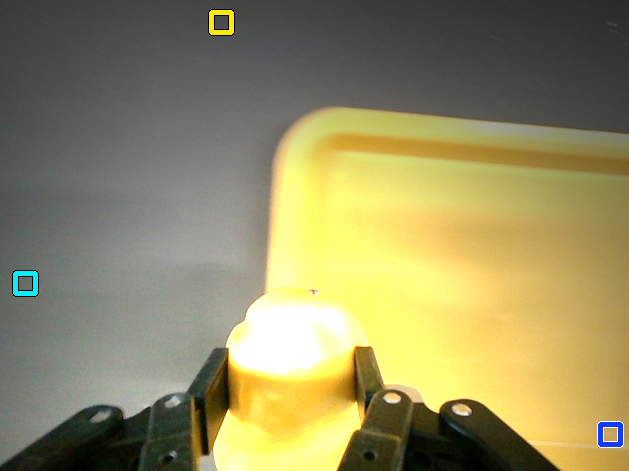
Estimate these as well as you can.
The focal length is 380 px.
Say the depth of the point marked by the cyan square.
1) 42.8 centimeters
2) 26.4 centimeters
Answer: 2) 26.4 centimeters
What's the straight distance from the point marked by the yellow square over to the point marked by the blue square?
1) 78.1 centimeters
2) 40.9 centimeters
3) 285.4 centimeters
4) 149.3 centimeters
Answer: 2) 40.9 centimeters
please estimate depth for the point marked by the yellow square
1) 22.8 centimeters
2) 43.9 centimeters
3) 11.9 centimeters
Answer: 1) 22.8 centimeters
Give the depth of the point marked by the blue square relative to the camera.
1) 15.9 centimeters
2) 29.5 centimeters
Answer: 2) 29.5 centimeters
